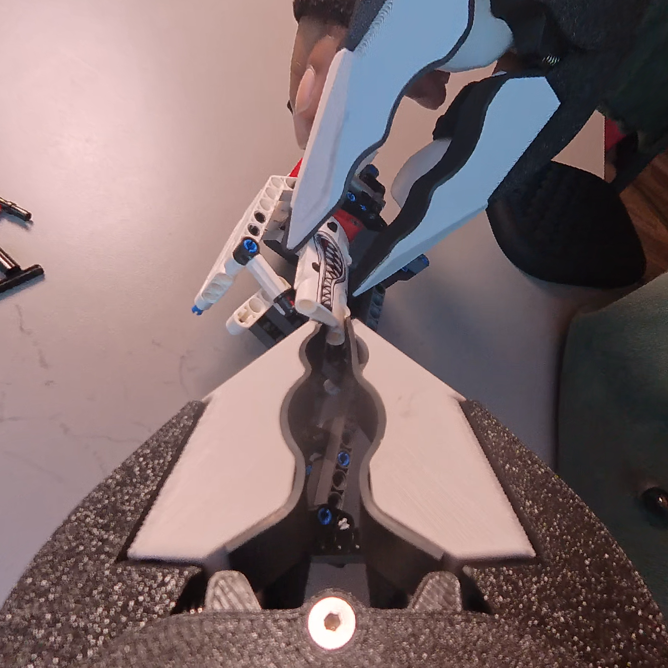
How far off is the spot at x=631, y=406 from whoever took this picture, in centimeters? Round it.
24 cm.
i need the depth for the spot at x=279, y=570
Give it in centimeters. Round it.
7 cm.
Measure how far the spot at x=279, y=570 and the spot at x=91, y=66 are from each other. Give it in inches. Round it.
12 in.
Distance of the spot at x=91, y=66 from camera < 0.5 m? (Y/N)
Y.
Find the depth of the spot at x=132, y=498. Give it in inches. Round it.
3 in.
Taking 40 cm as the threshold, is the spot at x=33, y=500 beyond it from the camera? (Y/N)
N.
